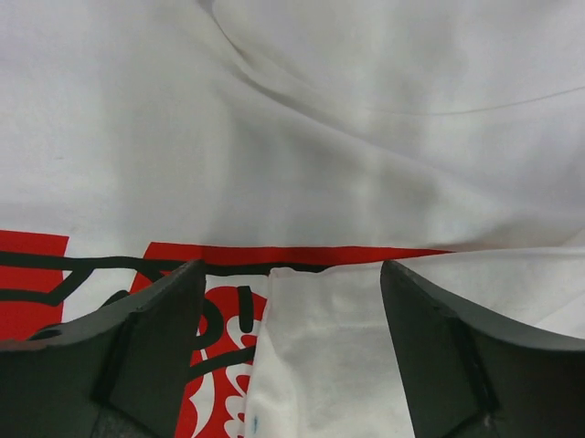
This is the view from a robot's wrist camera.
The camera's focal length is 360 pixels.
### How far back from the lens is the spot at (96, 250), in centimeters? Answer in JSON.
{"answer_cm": 16.0}

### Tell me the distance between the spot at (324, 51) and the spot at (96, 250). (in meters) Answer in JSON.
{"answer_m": 0.132}

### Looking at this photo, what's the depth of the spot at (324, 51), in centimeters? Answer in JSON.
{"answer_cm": 14.6}

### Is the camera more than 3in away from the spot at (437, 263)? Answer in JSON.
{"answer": true}

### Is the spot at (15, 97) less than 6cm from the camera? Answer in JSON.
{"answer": false}

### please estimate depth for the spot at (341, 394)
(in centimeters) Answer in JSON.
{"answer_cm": 17.8}

